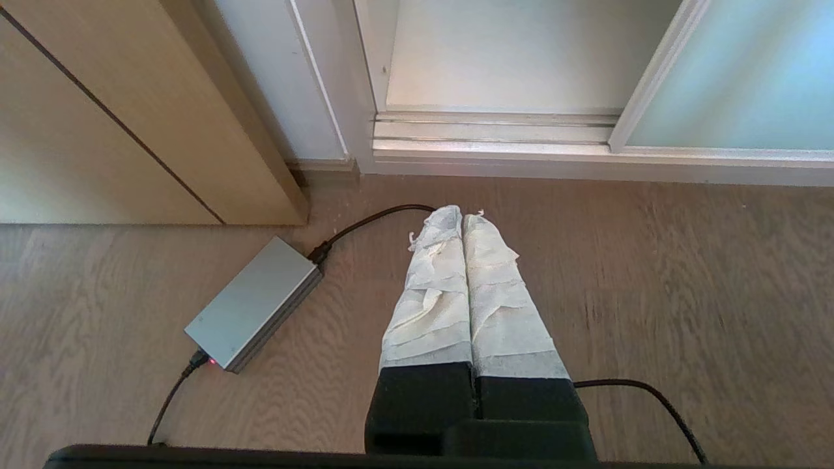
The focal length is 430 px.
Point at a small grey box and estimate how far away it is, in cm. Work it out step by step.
Location: (236, 323)
Edges: (208, 353), (302, 255)
Apparent size = √((302 − 208)² + (353 − 255)²) = 136 px
Actual size ≈ 20.7 cm
Depth = focal length × actual size / apparent size = 430 × 20.7 / 136 = 65.4 cm
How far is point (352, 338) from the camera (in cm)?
71.1
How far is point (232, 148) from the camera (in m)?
0.565
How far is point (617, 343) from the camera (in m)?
0.695
